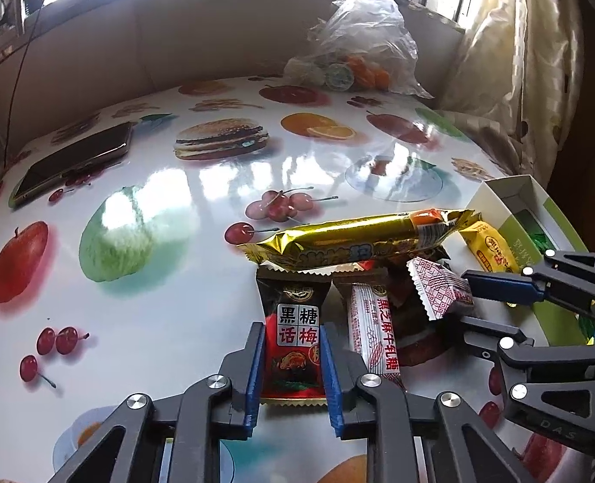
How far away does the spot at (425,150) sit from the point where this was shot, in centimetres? 27.3 centimetres
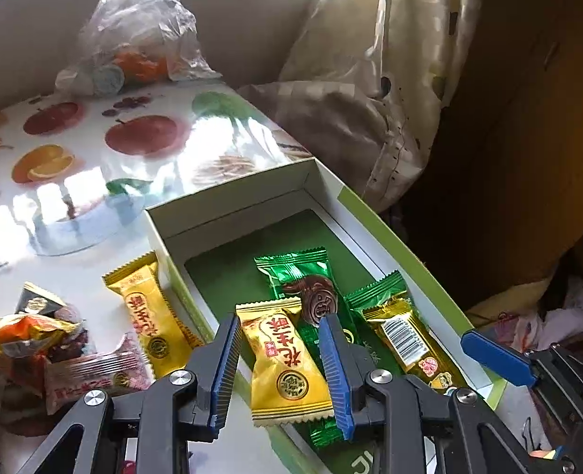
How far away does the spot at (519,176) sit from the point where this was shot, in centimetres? 60.6 centimetres
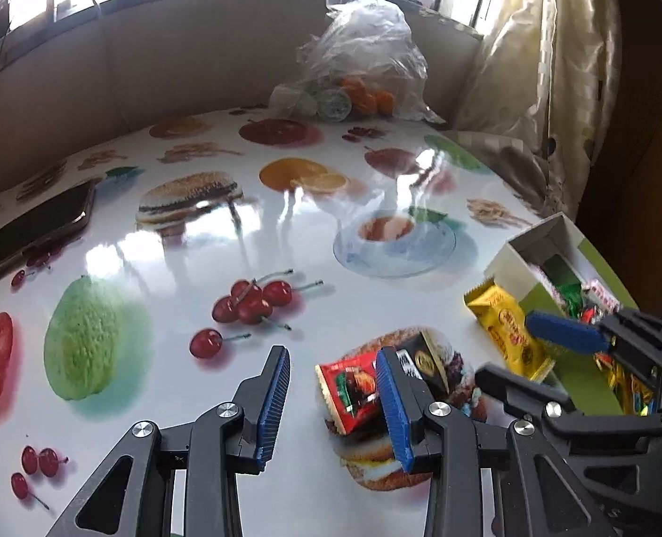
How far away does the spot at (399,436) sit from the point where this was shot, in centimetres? 7.4 centimetres
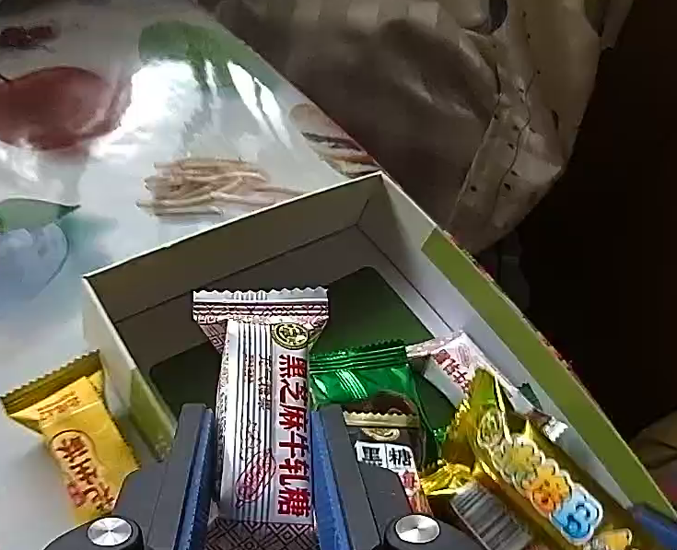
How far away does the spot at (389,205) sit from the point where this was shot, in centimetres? 26.2 centimetres
